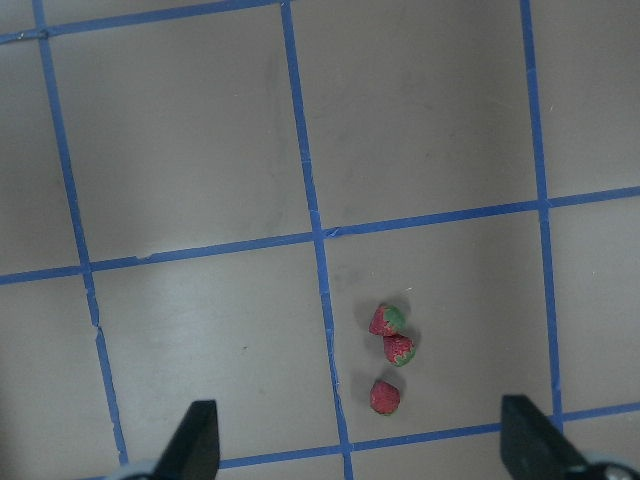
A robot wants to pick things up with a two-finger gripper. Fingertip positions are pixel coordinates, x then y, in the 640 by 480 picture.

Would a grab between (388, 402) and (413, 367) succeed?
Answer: No

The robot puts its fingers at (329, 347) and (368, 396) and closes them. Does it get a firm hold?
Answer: No

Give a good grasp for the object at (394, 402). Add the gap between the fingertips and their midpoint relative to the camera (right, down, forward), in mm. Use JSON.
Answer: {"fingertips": [[359, 401], [406, 386]], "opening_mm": 53, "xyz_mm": [66, 163, 497]}

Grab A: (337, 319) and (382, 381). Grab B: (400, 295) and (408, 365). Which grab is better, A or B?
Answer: B

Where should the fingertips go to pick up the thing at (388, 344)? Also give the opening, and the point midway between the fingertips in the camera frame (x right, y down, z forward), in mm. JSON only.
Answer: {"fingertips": [[363, 341], [414, 323]], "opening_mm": 57, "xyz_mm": [70, 95, 488]}

